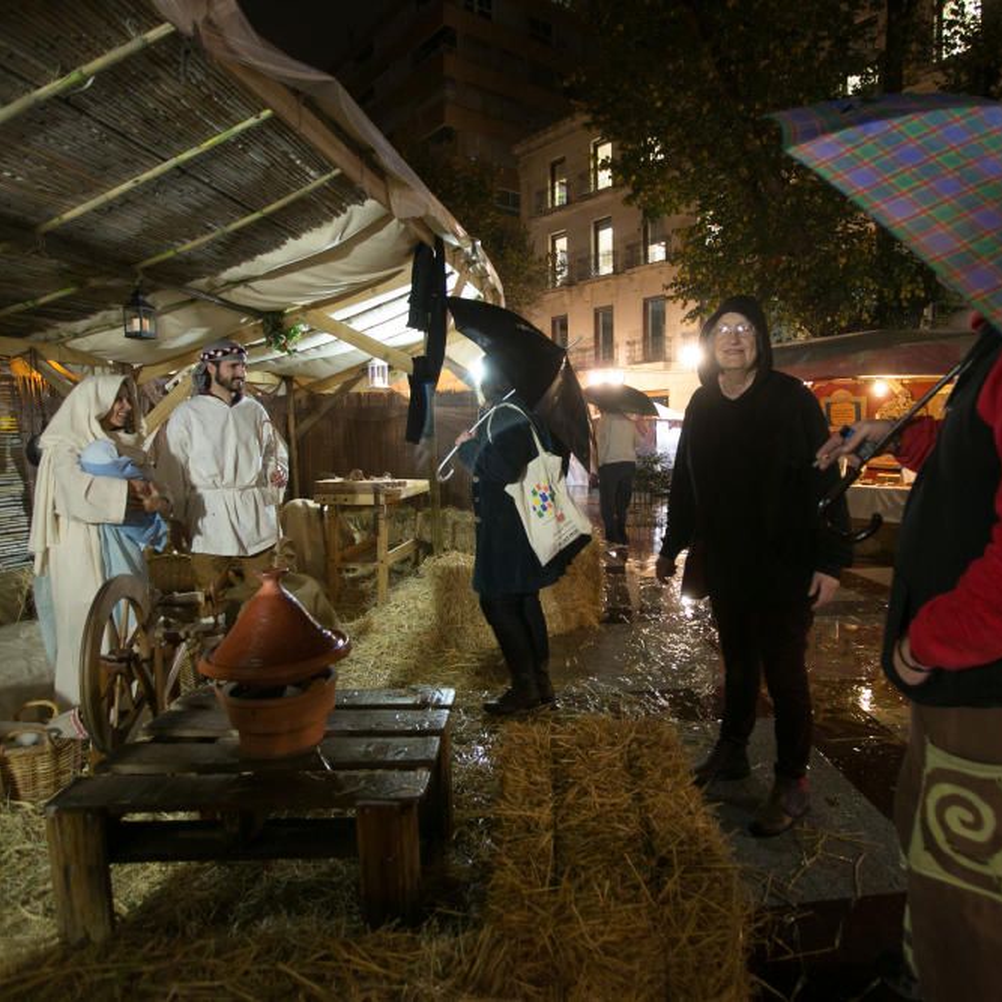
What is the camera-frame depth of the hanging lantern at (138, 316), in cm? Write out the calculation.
Edge pixels: (138, 286), (141, 340)
Physical span across the line of sight ≈ 39.7 cm
Span in pixels = √((141 - 138)² + (340 - 286)²) = 54 px
Focal length ≈ 660 px
Depth = focal length · physical span / span in pixels = 660 · 39.7 / 54 = 485.2 cm
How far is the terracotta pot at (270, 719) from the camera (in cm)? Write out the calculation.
Edge pixels: (218, 697), (337, 680)
Physical span across the line of sight ≈ 36.9 cm
Span in pixels = √((337 - 218)² + (697 - 680)²) = 120 px
Depth = focal length · physical span / span in pixels = 660 · 36.9 / 120 = 202.9 cm
